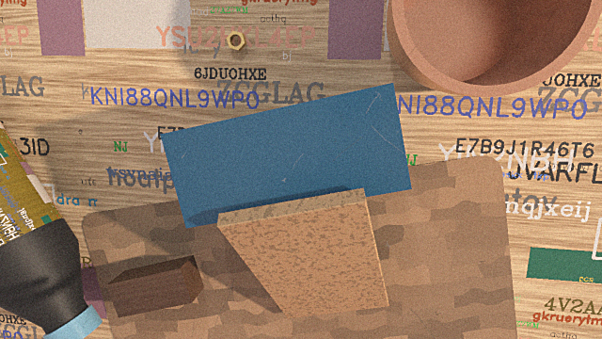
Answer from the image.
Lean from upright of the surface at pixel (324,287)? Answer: 52 degrees
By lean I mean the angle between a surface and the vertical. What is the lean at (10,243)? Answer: 46 degrees
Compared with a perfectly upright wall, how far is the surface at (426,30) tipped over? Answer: 90 degrees
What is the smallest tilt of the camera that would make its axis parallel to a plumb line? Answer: 14 degrees
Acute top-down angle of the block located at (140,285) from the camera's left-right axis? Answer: 16 degrees
